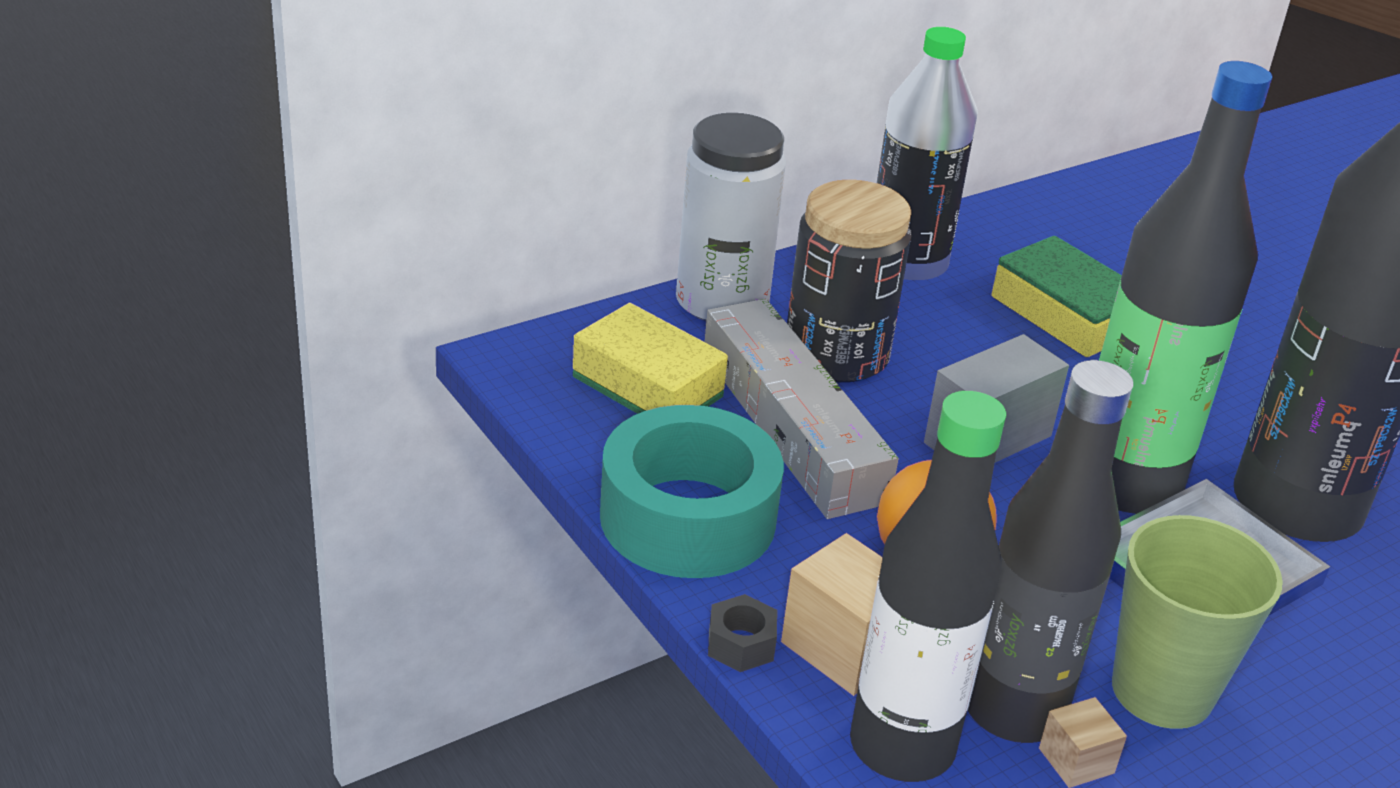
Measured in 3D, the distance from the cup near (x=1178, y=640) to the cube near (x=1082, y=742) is 3.0 in.
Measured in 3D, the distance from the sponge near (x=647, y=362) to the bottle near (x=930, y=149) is 11.3 in.
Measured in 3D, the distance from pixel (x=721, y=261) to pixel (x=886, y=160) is 6.6 in.
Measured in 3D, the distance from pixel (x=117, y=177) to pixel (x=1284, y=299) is 79.3 in.
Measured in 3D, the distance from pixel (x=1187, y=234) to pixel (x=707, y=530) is 13.2 in.
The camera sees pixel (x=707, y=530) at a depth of 39.8 in.
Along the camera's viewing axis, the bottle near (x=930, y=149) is 49.6 in out.
